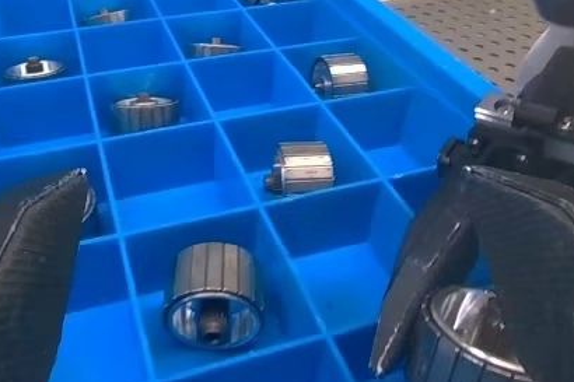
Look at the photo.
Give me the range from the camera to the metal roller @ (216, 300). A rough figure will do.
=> 18cm.
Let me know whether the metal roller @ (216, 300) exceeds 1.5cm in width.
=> Yes.
